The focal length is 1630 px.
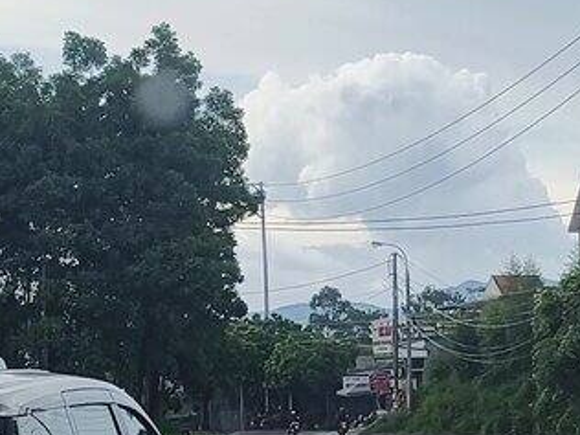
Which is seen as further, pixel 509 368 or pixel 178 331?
pixel 509 368

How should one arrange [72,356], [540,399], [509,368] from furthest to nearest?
[509,368], [540,399], [72,356]

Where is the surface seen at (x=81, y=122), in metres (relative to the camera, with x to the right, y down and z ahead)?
(-5.76, -2.64, 45.87)

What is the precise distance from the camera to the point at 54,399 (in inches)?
281

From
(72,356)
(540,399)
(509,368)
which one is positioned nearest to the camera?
(72,356)

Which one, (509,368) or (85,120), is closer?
(85,120)

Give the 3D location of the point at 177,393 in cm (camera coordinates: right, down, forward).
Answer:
(-442, 692, 6418)

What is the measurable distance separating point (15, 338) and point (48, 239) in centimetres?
413

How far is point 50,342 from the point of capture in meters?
43.8

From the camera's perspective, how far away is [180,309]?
45.3m

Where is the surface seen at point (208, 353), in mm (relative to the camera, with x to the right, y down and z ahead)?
(-2437, 4066, 48859)

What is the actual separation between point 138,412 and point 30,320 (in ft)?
125

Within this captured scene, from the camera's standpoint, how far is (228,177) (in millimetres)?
48435

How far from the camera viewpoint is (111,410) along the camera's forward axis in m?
8.02

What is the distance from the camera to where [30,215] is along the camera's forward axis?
44007 mm

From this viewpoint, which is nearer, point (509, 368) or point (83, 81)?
point (83, 81)

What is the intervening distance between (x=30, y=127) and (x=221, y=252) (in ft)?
20.5

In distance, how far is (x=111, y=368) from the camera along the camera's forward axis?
45562 mm

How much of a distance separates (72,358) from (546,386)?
23.9m

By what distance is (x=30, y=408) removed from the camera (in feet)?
22.1

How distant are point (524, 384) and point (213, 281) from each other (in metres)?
29.1

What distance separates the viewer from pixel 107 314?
4408 centimetres

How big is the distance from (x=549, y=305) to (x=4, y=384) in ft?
189
